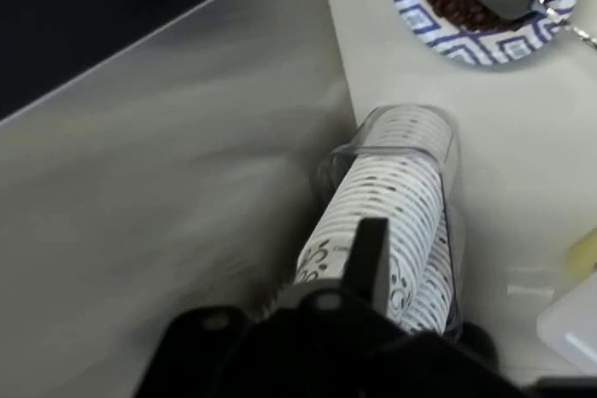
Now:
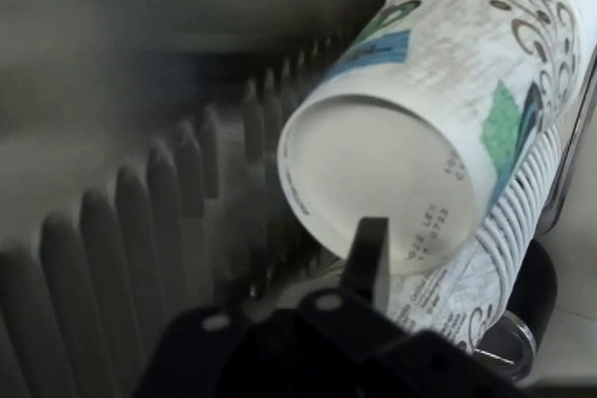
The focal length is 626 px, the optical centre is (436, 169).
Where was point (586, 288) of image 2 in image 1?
[523, 349]
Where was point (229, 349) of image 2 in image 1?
on the gripper
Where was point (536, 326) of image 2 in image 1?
hidden
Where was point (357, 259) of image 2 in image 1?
on the gripper
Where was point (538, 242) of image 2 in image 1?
[477, 326]
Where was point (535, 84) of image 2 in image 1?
hidden
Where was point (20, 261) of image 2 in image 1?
out of view
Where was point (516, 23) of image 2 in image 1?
hidden
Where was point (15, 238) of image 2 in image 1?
out of view
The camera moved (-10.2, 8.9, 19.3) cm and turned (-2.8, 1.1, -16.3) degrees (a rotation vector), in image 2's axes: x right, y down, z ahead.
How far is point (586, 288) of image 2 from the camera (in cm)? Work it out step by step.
In image 1: (523, 349)
Lens distortion: small
With the camera's turn undone = (523, 349) rotated by (2.8, -1.1, 16.3) degrees = (461, 332)
Parallax in x = 461 - 586 = -125 px
Pixels from centre = 461 - 436 = 25 px
Depth = (focal length * move right - pixels from centre * move ahead) / parallax = (626 * (-10.2) - 25 * 19.3) / (-125) = (-6385.2 - 482.5) / (-125) = -6867.7 / (-125) = 54.9 cm
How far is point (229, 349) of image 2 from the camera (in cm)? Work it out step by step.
In image 1: it moves with the camera, so can't triangulate
Depth by eye ≈ 10.0 cm
